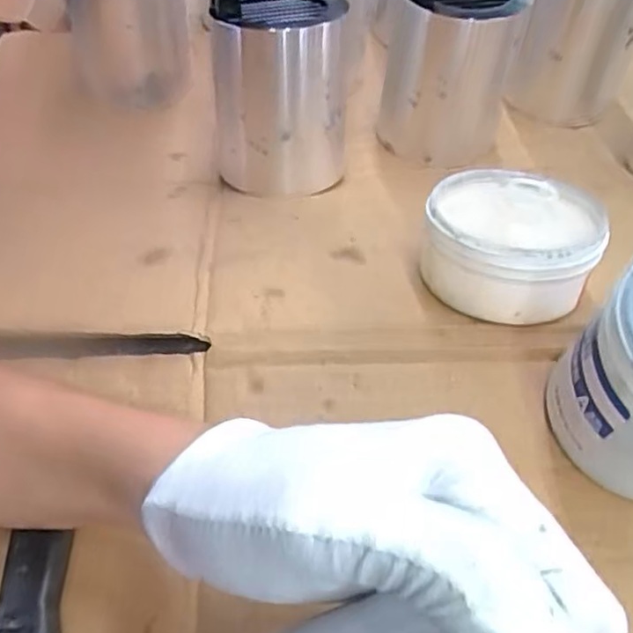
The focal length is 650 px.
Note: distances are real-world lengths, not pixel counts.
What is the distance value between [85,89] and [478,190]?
0.357 meters

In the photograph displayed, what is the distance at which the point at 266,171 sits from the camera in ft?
1.474

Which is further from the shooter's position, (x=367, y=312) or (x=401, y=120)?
(x=401, y=120)

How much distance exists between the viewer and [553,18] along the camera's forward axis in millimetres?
497

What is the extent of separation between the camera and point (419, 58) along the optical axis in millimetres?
464

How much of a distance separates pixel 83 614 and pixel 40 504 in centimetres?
5.9

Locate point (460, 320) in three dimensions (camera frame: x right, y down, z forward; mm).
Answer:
(71, 2, 325)

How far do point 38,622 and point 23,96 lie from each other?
1.518ft

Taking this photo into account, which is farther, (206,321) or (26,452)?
(206,321)

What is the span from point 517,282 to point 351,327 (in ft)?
0.261

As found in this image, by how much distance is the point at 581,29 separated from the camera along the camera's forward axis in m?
0.495

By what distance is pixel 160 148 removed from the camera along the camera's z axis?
0.509 metres

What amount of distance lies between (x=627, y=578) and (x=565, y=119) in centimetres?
39.9

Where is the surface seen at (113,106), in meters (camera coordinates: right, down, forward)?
(-0.167, -0.172, 0.531)

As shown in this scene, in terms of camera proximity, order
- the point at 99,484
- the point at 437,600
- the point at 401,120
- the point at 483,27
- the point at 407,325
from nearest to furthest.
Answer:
the point at 437,600 → the point at 99,484 → the point at 407,325 → the point at 483,27 → the point at 401,120

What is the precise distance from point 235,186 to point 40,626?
31.8cm

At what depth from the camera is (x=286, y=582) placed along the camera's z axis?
148mm

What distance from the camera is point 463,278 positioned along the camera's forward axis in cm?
31.5

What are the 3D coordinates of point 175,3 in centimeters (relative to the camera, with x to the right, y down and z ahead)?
(-10.3, -22.8, 47.8)

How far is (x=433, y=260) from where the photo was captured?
1.090ft

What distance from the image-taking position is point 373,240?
1.290 feet

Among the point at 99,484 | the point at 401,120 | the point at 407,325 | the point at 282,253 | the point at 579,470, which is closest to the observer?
the point at 99,484
